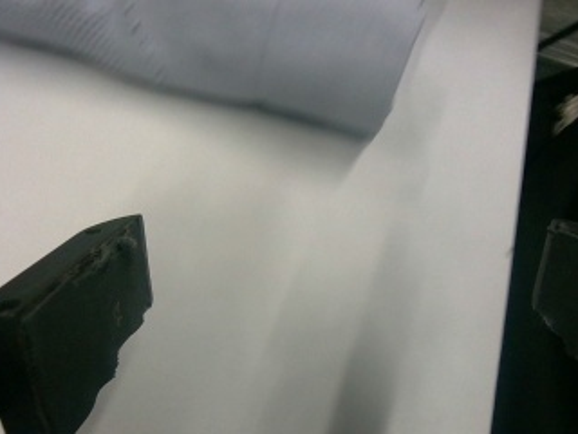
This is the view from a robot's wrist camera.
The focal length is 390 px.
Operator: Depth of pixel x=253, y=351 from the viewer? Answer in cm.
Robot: 14.9 centimeters
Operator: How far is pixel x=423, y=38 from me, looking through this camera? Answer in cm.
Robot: 22.1 centimeters
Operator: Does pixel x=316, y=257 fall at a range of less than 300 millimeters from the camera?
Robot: yes
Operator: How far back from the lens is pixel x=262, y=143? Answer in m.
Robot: 0.189 meters
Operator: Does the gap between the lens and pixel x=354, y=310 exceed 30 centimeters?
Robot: no
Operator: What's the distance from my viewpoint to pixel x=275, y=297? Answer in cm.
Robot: 15.8 centimeters
